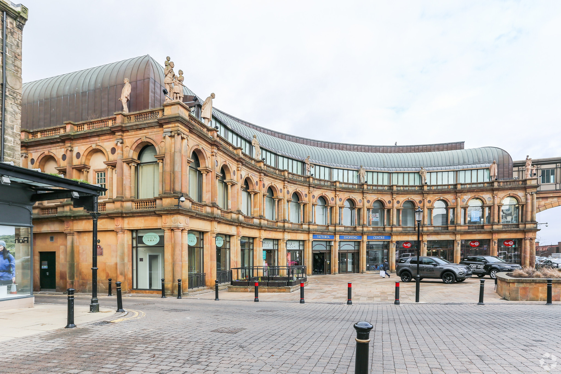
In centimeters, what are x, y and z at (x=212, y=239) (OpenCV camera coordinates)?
(-443, 344, 2325)

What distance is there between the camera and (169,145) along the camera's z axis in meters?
20.0

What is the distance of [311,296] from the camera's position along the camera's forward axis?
1898cm

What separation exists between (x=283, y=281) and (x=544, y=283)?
13.0m

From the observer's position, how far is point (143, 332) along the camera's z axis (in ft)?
31.5

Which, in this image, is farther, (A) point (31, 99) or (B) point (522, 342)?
(A) point (31, 99)

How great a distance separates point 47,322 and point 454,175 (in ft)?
154

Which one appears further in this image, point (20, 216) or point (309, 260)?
point (309, 260)

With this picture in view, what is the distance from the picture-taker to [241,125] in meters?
37.8

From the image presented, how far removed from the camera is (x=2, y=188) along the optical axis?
13.4 metres

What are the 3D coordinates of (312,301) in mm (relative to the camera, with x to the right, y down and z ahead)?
(1522, 5427, 16891)

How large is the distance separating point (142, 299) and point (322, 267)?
27.3 metres

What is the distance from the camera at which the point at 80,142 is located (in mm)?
22641

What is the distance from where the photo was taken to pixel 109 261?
21031mm

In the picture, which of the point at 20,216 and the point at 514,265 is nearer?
the point at 20,216

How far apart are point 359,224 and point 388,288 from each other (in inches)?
896

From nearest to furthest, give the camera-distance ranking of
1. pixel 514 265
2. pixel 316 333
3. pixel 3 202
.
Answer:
pixel 316 333, pixel 3 202, pixel 514 265

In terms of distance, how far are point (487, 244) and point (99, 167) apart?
43.2 m

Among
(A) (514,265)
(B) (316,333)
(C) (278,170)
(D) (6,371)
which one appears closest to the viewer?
(D) (6,371)

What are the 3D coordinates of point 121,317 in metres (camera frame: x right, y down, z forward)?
(-5.31, 4.35, 11.94)

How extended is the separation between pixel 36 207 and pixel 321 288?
1928 cm

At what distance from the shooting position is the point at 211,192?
23.6 metres

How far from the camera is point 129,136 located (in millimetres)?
21297
